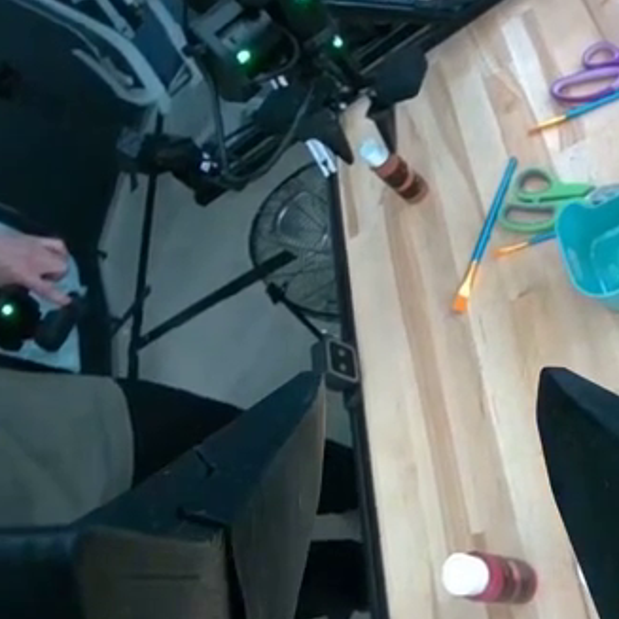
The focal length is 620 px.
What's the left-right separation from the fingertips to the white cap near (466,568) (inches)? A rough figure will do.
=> Right 2 inches.
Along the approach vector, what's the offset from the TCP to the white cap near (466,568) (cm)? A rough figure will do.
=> About 24 centimeters.
